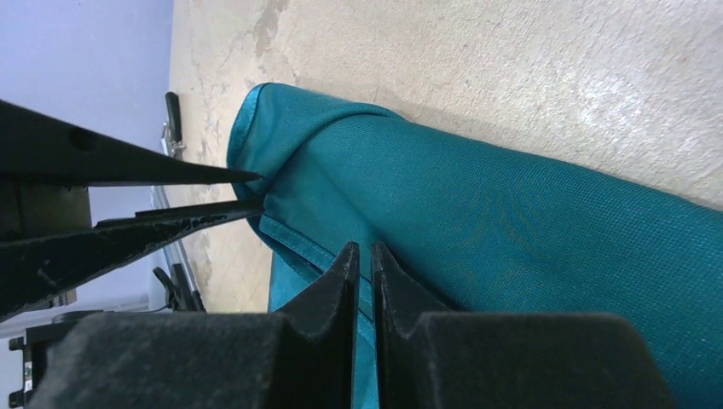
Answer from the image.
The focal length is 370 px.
How far must the arm move sideways so the gripper is aligned with the cloth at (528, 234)?
Options: right: 0.045 meters | left: 0.045 meters
-> right: 0.045 meters
